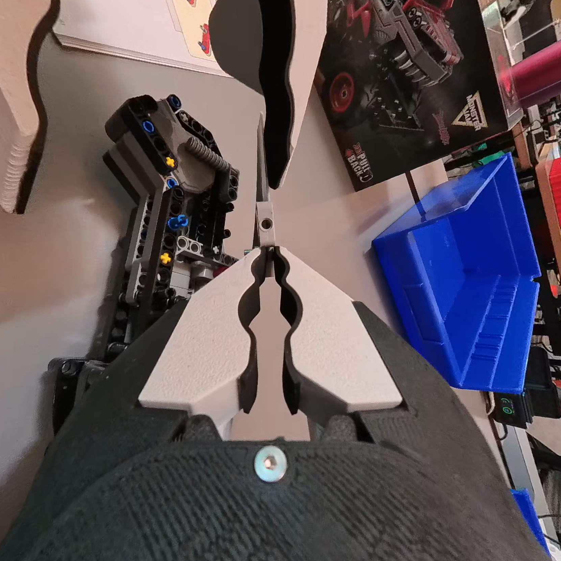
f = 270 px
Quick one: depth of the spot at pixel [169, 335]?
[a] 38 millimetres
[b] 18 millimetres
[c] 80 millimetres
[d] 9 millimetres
[c] 80 millimetres

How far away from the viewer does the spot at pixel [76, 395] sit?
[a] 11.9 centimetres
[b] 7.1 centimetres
[a] 11.9 centimetres

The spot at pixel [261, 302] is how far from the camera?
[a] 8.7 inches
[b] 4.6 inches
[a] 8.7 inches

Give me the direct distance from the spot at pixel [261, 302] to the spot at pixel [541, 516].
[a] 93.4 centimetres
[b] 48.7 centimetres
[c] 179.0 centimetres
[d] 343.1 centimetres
[a] 93.4 centimetres

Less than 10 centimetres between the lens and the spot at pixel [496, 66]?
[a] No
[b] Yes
[a] No

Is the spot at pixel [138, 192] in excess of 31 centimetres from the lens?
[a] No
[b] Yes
[a] No

